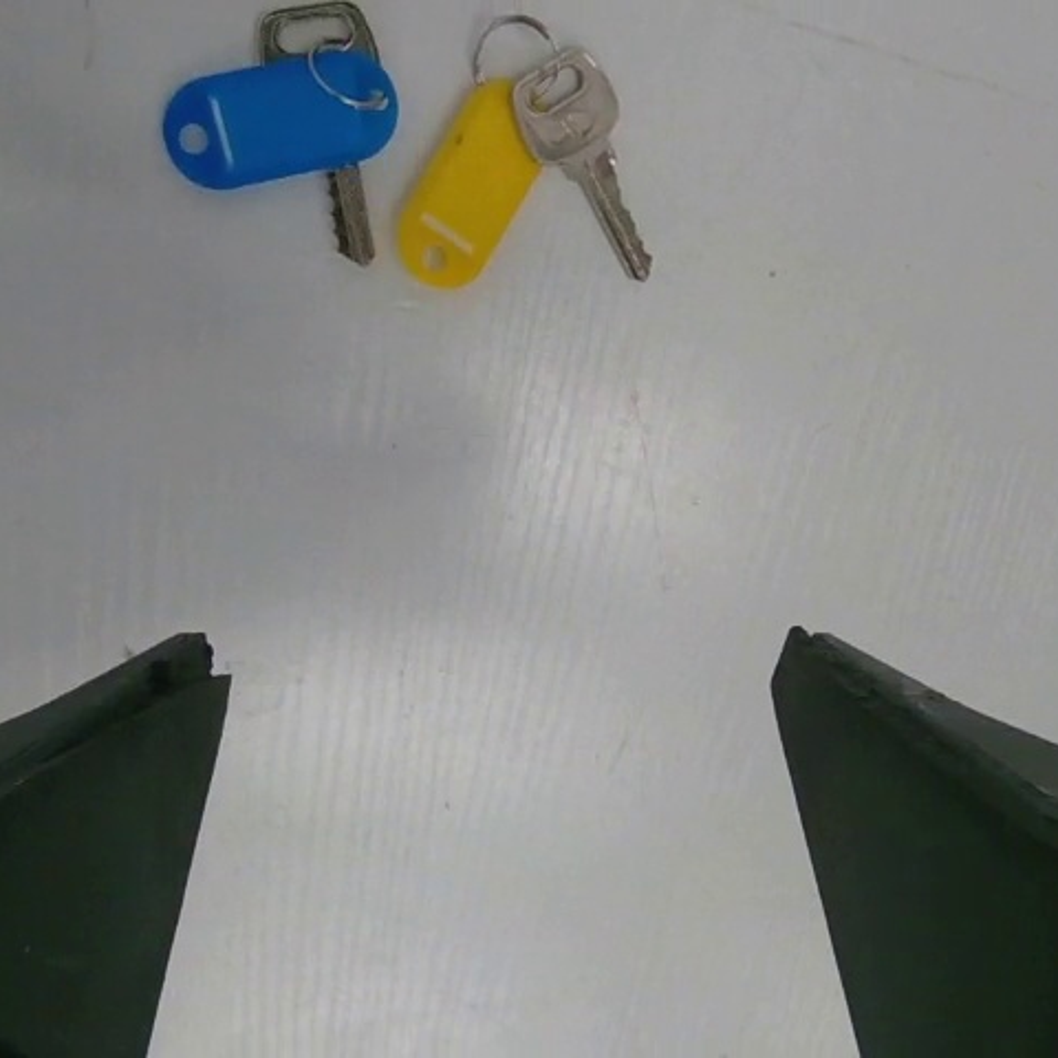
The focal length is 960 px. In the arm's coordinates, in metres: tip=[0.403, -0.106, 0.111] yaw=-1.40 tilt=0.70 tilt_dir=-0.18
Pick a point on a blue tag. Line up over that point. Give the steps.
Blue tag: pixel (281, 122)
Going straight down, the gripper lands at: (407, 525)
Gap right in the image ≈ -0.027 m
Gap up in the image ≈ 0.091 m
Image right, in the arm's axes = (cos(yaw), sin(yaw)) = (cos(-1.40), sin(-1.40)) = (0.170, -0.985)
Image up, in the arm's axes = (-sin(yaw), cos(yaw)) = (0.985, 0.170)
Move = gap right × image right + gap up × image up = -0.027 × (0.170, -0.985) + 0.091 × (0.985, 0.170) = (0.085, 0.042) m
Target = tip + move = (0.403, -0.106) + (0.085, 0.042) = (0.488, -0.064) m
Distance to move = √(0.085² + 0.042²) = 0.095 m
Lined up before moving (within 0.02 m)? 0.095 ≥ 0.02, so no
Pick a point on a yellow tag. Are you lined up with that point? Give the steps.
Yellow tag: pixel (472, 181)
Going straight down, the gripper lands at: (407, 525)
Gap right in the image ≈ 0.016 m
Gap up in the image ≈ 0.081 m
Image right, in the arm's axes = (cos(yaw), sin(yaw)) = (cos(-1.40), sin(-1.40)) = (0.170, -0.985)
Image up, in the arm's axes = (-sin(yaw), cos(yaw)) = (0.985, 0.170)
Move = gap right × image right + gap up × image up = 0.016 × (0.170, -0.985) + 0.081 × (0.985, 0.170) = (0.083, -0.002) m
Target = tip + move = (0.403, -0.106) + (0.083, -0.002) = (0.486, -0.108) m
Distance to move = √(0.083² + (-0.002)²) = 0.083 m
Lined up (within 0.02 m)? 0.083 ≥ 0.02, so no
